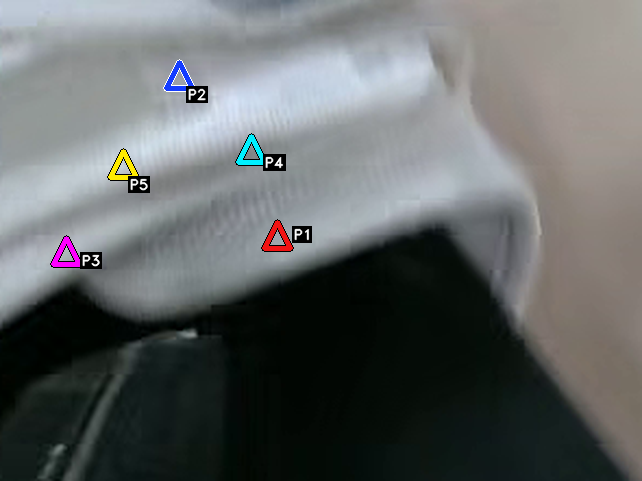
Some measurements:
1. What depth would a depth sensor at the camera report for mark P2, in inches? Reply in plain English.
The distance between the camera and mark P2 comes out to 4.8 inches.
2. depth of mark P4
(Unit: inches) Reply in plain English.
From the viewpoint of this photo, mark P4 is 4.7 inches away.
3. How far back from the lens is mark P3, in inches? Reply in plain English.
Along the camera's viewing axis, mark P3 is 4.5 inches out.
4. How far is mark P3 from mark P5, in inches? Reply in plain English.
Mark P5 lies at a distance from mark P3 of about 0.5 inches.
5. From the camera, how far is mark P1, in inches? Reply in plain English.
Looking through the camera, mark P1 is about 4.8 inches away.
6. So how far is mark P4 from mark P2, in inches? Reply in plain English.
The vector from mark P4 to mark P2 has a length of 0.6 inches.
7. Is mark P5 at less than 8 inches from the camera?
Yes.
